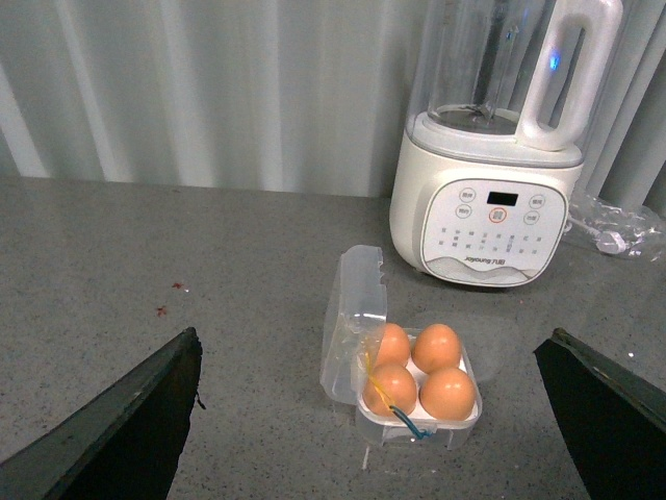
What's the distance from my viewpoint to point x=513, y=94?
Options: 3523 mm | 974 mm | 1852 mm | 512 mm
512 mm
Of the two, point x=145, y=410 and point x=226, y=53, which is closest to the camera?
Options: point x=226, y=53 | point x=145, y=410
point x=145, y=410
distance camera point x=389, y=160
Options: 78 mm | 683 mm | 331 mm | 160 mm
683 mm
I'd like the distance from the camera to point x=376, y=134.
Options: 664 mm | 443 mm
664 mm
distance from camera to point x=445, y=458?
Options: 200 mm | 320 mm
320 mm
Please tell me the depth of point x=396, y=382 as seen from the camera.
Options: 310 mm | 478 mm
310 mm
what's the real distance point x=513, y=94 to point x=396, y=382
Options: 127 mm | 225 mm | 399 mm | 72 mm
399 mm
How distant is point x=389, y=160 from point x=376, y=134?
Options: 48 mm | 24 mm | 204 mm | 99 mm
48 mm
